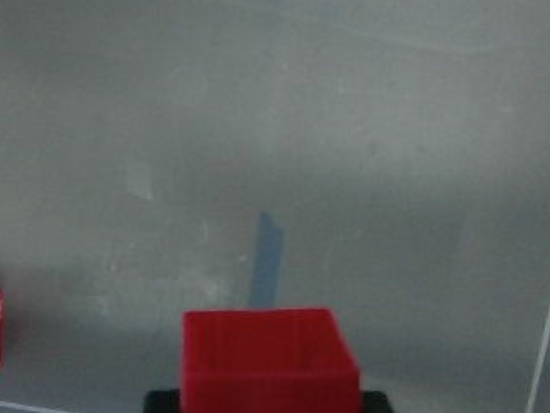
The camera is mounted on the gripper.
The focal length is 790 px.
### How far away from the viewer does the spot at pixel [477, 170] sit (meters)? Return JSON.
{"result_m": 0.305}

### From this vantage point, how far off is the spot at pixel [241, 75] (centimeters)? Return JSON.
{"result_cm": 29.0}

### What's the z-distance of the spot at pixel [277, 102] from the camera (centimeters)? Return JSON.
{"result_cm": 29.3}

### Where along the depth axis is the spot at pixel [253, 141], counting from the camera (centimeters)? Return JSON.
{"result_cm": 29.5}

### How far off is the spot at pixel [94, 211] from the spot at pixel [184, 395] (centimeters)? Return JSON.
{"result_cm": 16.4}

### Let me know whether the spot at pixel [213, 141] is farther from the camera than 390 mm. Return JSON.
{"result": false}

